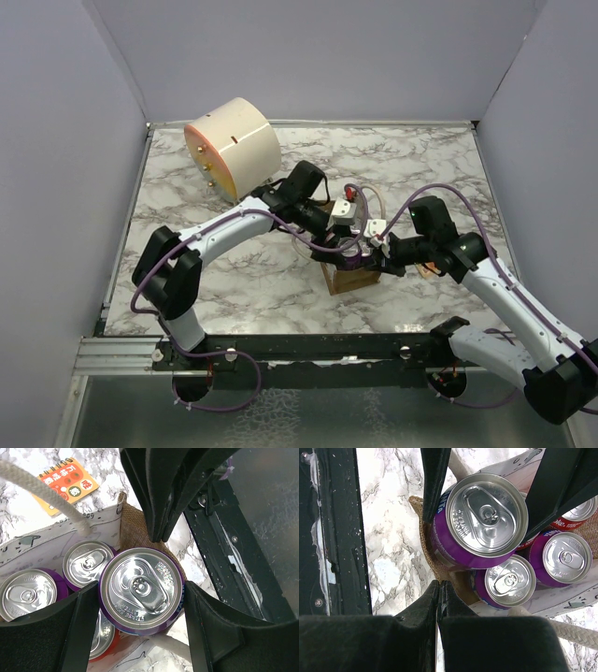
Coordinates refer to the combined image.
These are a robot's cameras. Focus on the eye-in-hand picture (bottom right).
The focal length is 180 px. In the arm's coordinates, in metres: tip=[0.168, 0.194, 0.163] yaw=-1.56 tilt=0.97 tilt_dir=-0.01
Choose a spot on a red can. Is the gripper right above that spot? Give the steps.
Red can: pixel (572, 521)
Spot straight below the gripper: (440, 579)
Offset right in the picture: about 0.142 m
Offset up in the picture: about 0.063 m
Picture right, in the arm's axes = (cos(yaw), sin(yaw)) = (cos(-1.56), sin(-1.56)) = (0.011, -1.000)
Picture up, in the arm's axes = (-sin(yaw), cos(yaw)) = (1.000, 0.011)
Move = offset right * picture right + offset up * picture up = 0.142 * (0.011, -1.000) + 0.063 * (1.000, 0.011) = (0.065, -0.141) m
Target = tip + move = (0.168, 0.194) + (0.065, -0.141) = (0.233, 0.053) m
Distance to move = sqrt(0.065^2 + (-0.141)^2) = 0.155 m
Lined up (within 0.02 m)? 0.155 >= 0.02, so no
